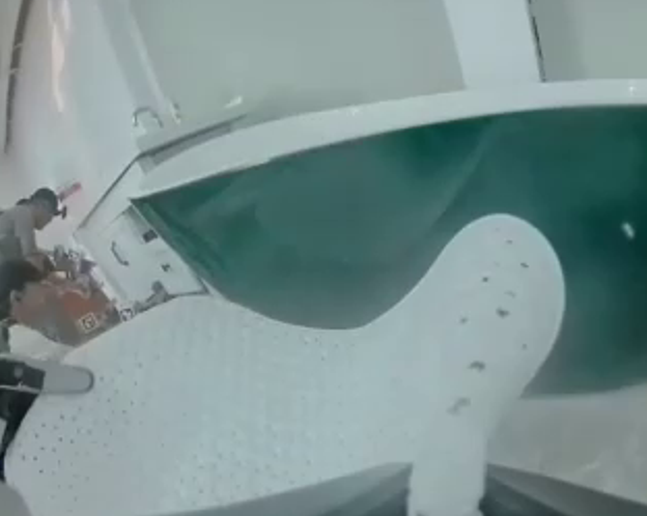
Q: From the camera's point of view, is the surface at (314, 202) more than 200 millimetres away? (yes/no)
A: Yes
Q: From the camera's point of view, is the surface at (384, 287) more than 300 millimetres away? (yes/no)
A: Yes
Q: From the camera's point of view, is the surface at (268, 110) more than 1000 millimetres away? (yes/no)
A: Yes
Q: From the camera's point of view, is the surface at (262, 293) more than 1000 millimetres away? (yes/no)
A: No
